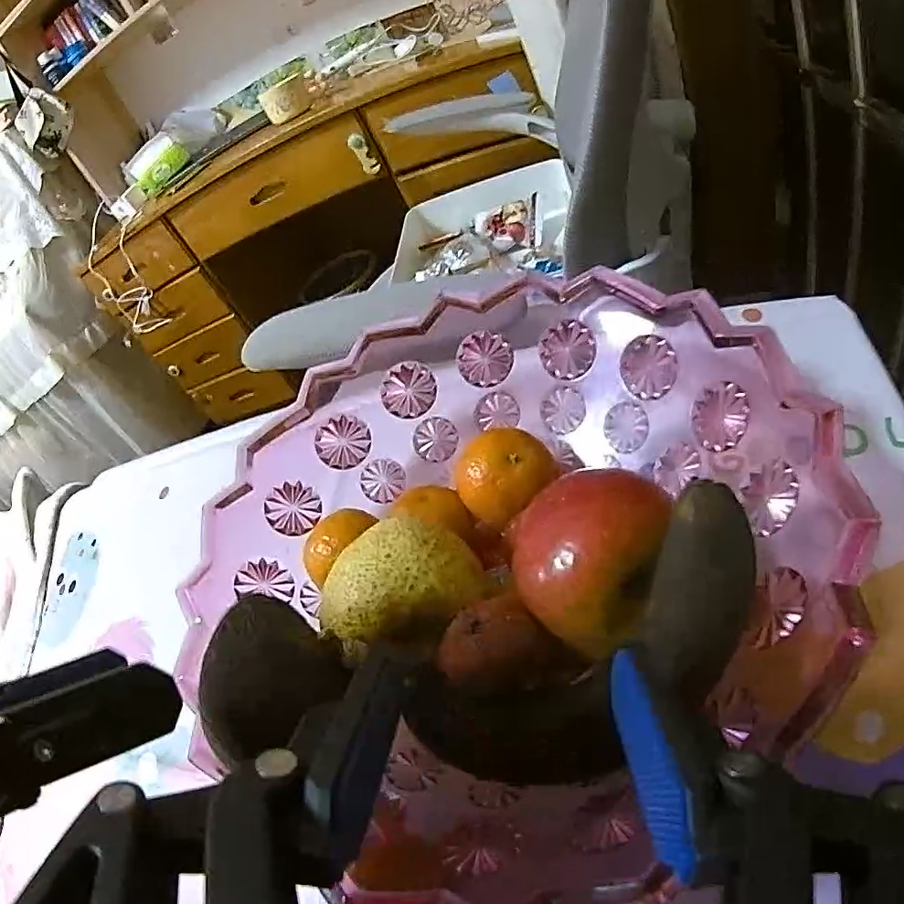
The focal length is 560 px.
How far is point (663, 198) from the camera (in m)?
0.434
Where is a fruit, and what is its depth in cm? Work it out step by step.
Position in the image: (588, 538)
Edges: (559, 636), (606, 470)
Span in pixels = √((606 − 559)² + (636 − 470)²) = 173 px
Actual span ≈ 5.6 cm
Distance = focal length × actual span / span in pixels = 560 × 5.6 / 173 = 18.1 cm
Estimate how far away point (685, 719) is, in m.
0.088
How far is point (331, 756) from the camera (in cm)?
7.8
